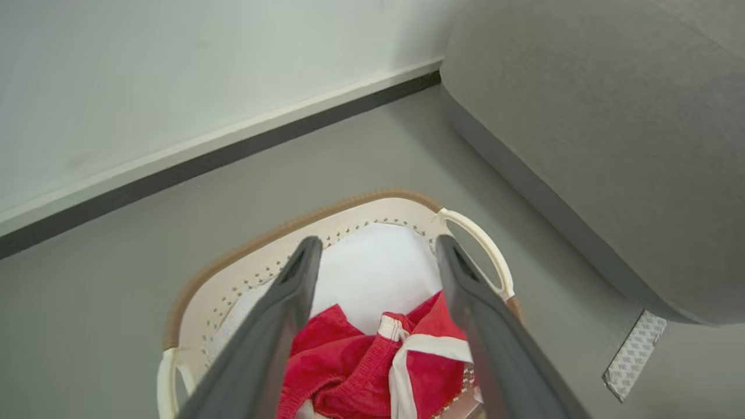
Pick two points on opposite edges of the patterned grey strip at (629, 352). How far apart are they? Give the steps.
True span ~ 4.8 cm
Opposite edges: (620, 347), (646, 363)
Apparent span = sqrt((646 - 620)**2 + (363 - 347)**2) = 31 px
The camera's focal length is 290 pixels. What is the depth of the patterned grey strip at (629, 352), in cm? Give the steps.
Depth = focal length * true span / apparent span = 290 * 4.8 / 31 = 44.9 cm
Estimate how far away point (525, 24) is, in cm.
35.4
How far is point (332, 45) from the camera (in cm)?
44.7
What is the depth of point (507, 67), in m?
0.393
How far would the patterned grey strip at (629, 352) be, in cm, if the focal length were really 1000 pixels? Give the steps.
Depth = focal length * true span / apparent span = 1000 * 4.8 / 31 = 154.8 cm
